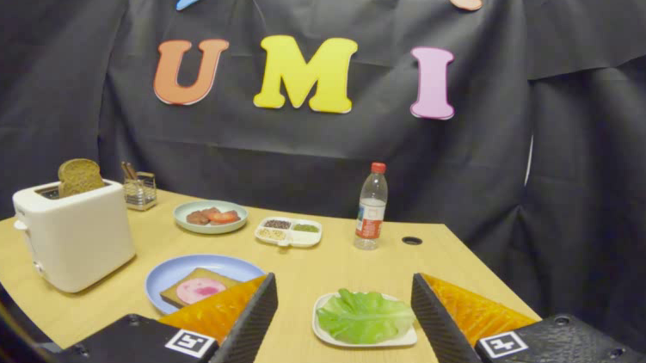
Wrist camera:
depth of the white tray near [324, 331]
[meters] About 0.321 meters
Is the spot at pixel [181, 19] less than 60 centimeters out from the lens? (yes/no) No
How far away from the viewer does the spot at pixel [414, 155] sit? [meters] About 0.917 meters
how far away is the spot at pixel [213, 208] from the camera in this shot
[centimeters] About 76.1 centimeters
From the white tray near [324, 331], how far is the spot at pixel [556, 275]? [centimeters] About 78.3 centimeters
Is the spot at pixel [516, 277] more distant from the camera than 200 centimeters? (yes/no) No
